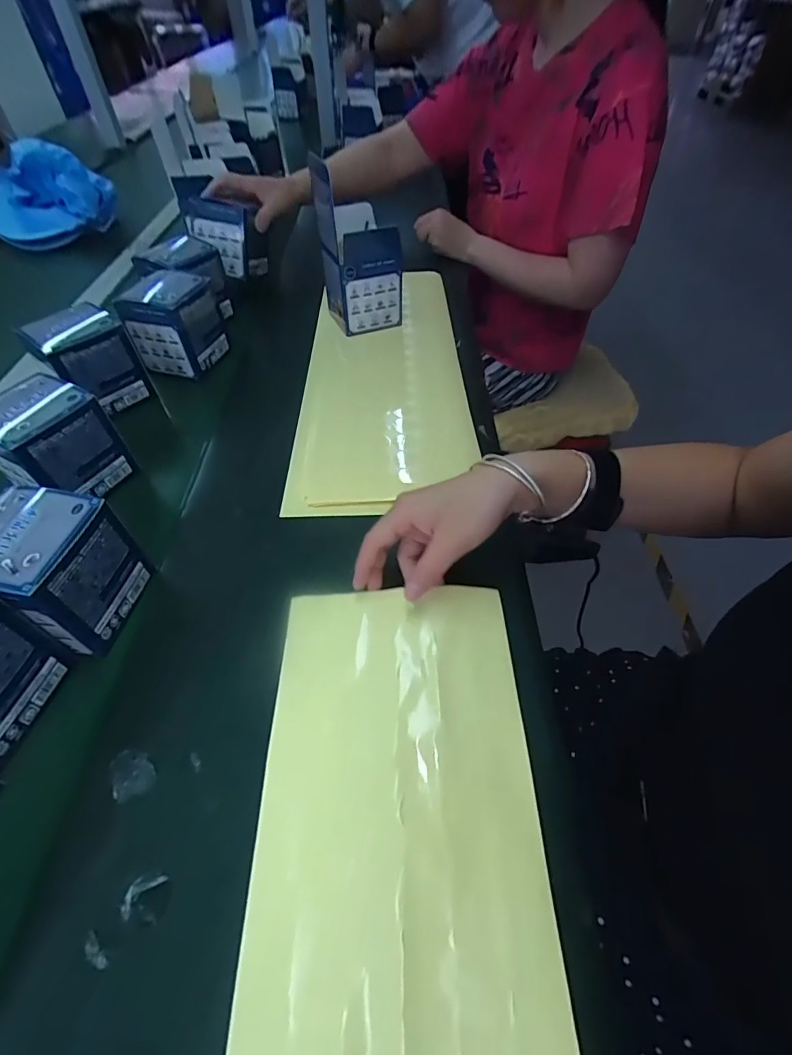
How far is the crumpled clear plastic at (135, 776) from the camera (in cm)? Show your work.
Edge pixels: (125, 749), (125, 802)
Actual size: about 3.4 cm
Size in pixels = 802 - 749 = 53 px
Focal length: about 460 px
Depth = focal length * actual size / size in pixels = 460 * 3.4 / 53 = 29.5 cm
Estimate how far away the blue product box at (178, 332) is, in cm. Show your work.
Edge pixels: (146, 276), (199, 379)
Actual size: about 14.0 cm
Size in pixels = sqrt((199 - 146)^2 + (379 - 276)^2) = 116 px
Depth = focal length * actual size / size in pixels = 460 * 14.0 / 116 = 55.5 cm
